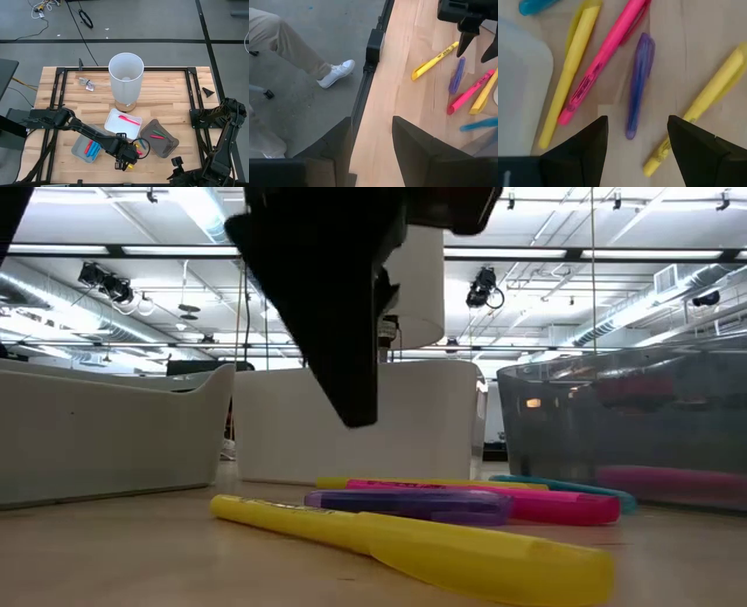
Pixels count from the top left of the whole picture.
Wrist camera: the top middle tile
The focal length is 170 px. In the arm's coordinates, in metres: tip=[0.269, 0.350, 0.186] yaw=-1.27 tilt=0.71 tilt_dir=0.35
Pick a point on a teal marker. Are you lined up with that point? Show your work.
Teal marker: pixel (483, 123)
Going straight down, the gripper lands at: (367, 144)
Offset right in the image ≈ 0.210 m
Offset up in the image ≈ 0.035 m
Image right, in the arm's axes = (cos(yaw), sin(yaw)) = (cos(-1.27), sin(-1.27)) = (0.296, -0.955)
Image up, in the arm's axes = (-sin(yaw), cos(yaw)) = (0.955, 0.296)
Move = offset right · image right + offset up · image up = 0.210 · (0.296, -0.955) + 0.035 · (0.955, 0.296) = (0.096, -0.190) m
Target = tip + move = (0.269, 0.350) + (0.096, -0.190) = (0.365, 0.160) m
Distance to move = √(0.096² + (-0.190)²) = 0.213 m
Lined up (within 0.02 m)? 0.213 ≥ 0.02, so no
